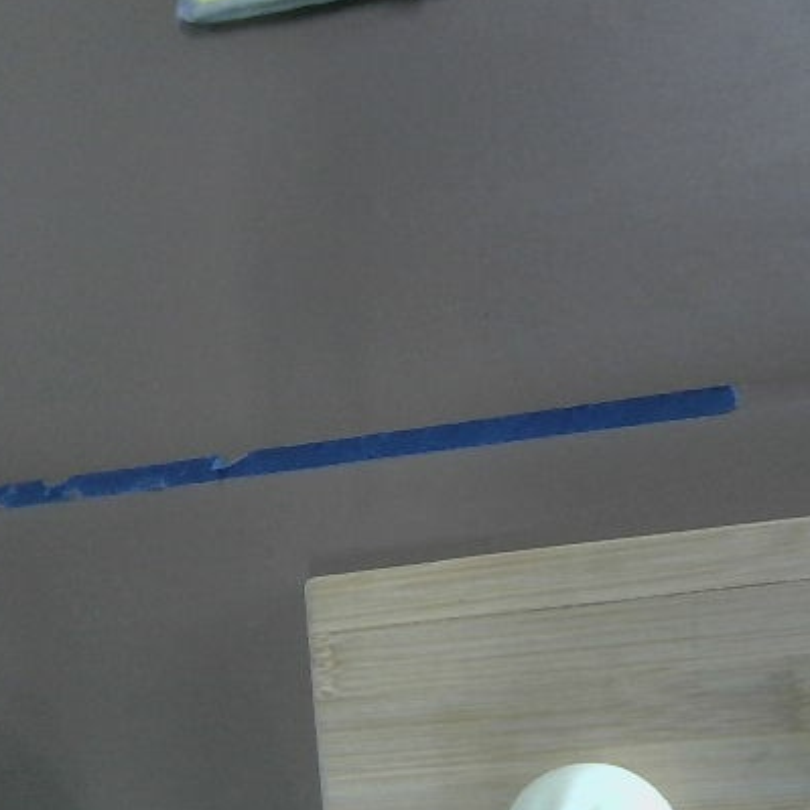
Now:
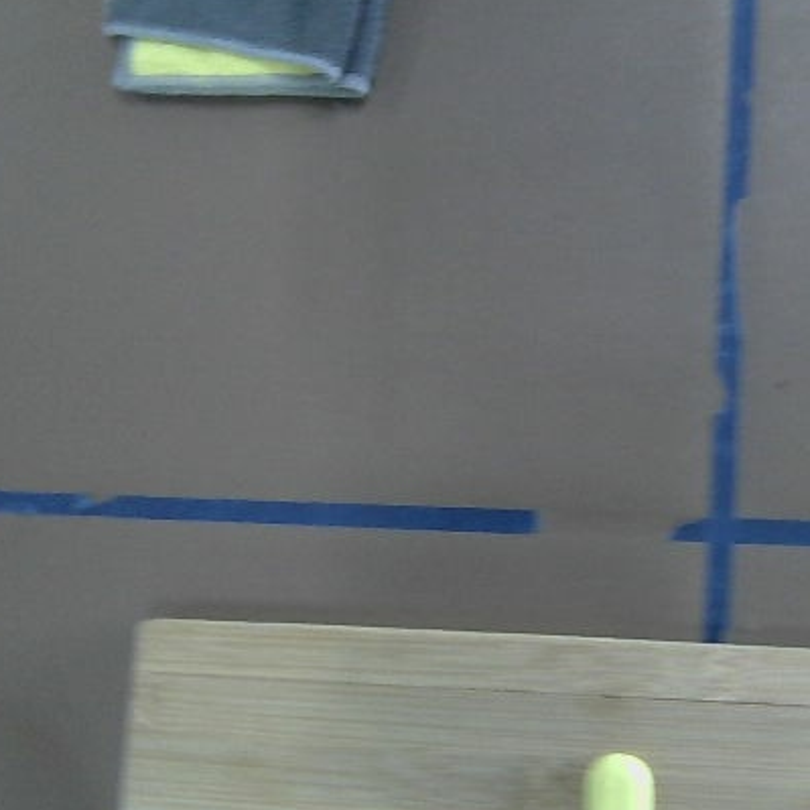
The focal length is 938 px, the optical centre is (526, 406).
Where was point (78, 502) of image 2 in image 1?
[212, 468]
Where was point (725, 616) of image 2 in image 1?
out of view
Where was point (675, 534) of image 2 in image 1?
out of view
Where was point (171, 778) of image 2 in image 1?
[372, 751]
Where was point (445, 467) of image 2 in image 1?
[621, 356]
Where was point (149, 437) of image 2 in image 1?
[280, 383]
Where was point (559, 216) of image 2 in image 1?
[701, 58]
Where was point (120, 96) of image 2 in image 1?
[187, 31]
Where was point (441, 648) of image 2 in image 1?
[661, 550]
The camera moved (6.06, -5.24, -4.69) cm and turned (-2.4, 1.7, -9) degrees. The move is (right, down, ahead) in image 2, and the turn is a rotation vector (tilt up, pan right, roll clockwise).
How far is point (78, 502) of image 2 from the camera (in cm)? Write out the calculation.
Match in image 1: (212, 468)
Lens distortion: small
Corrected for the turn = (212, 468) rotated by (2.4, -1.7, 9) degrees = (178, 377)
Disparity in y = 377 - 502 = -125 px
Pixels from centre = 377 - 406 = -29 px
Depth = (focal length · move down - pixels from centre · move ahead) / disparity = (938 · (-5.24) - (-29) · (-4.69)) / (-125) = (-4915.12 - 136.01) / (-125) = -5051.13 / (-125) = 40.4 cm
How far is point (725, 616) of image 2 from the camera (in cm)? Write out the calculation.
Match in image 1: out of view, so can't triangulate
Depth by eye ≈ 36.1 cm
